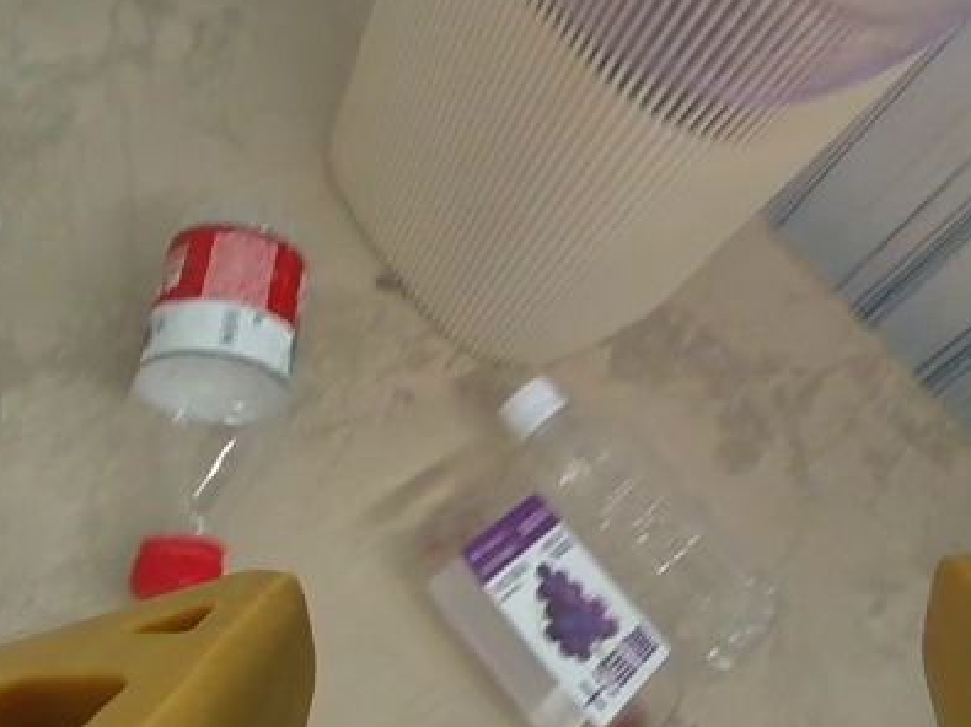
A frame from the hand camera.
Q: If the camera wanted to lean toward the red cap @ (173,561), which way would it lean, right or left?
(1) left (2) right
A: (1)
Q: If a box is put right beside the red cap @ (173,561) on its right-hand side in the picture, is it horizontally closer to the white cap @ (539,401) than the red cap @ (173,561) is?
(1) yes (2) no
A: (1)
